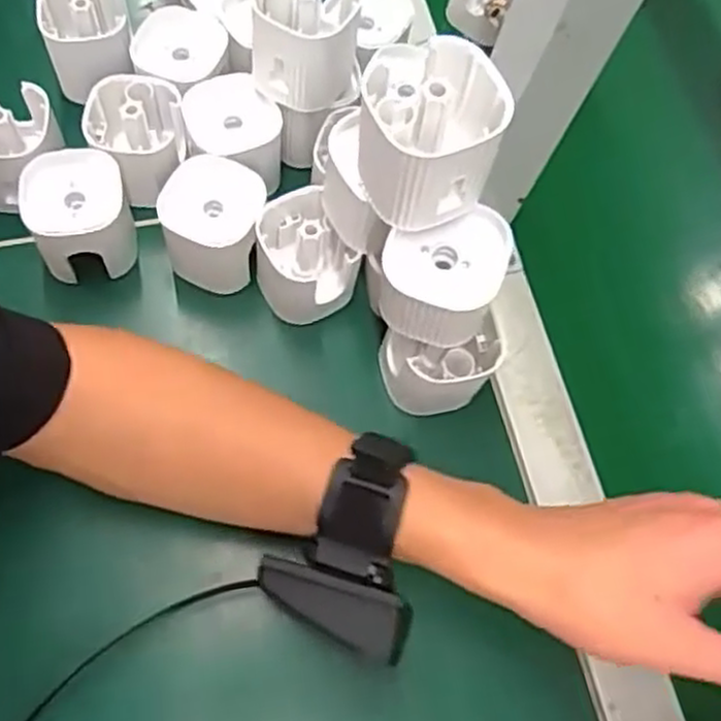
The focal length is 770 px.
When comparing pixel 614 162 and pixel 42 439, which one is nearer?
pixel 42 439

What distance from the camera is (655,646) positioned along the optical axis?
1.053ft

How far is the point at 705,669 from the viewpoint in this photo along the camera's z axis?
0.32 meters

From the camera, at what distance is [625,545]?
326 mm

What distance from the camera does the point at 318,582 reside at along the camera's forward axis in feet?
1.17

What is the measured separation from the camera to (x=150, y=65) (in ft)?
1.50

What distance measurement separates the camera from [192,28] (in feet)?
1.50

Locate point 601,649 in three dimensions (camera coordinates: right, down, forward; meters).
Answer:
(0.095, 0.113, 0.328)

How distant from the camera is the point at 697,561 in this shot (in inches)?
12.57

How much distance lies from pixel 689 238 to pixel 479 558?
13.81 inches

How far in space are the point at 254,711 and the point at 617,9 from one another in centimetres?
36.5

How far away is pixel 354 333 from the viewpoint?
0.47m

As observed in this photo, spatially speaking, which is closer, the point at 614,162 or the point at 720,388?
the point at 614,162

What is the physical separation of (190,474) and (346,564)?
0.08 m

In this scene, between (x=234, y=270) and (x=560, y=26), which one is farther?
(x=234, y=270)

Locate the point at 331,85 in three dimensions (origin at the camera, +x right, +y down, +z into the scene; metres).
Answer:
(-0.017, -0.157, 0.416)

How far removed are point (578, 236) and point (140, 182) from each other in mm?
327

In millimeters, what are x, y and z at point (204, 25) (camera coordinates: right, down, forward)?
(-99, -213, 457)

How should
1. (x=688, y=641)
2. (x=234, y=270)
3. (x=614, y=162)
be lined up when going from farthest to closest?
(x=614, y=162) > (x=234, y=270) > (x=688, y=641)

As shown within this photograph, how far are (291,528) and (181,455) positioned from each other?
0.06 m

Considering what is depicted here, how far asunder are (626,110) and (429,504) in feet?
1.04

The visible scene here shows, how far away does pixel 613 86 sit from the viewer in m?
0.49

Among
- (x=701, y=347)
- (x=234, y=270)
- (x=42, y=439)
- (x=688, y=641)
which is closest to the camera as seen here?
(x=688, y=641)
